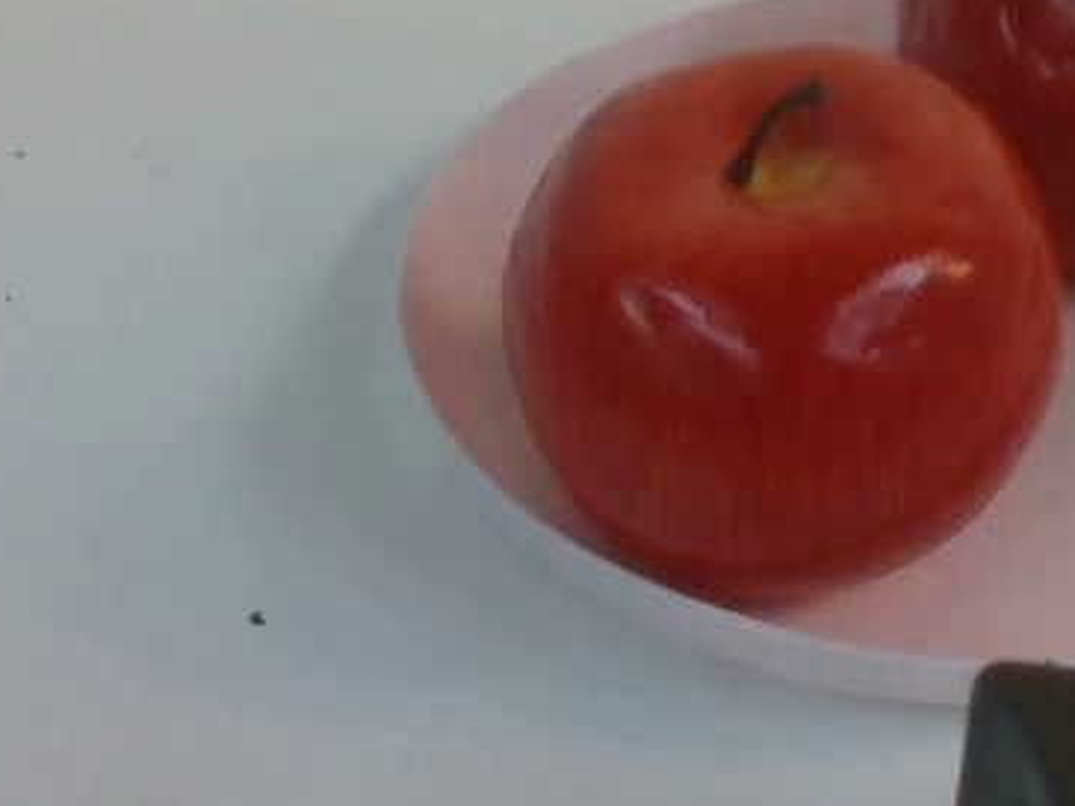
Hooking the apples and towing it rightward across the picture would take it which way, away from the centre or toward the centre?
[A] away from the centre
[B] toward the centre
A
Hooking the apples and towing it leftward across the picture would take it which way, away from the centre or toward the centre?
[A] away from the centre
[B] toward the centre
B
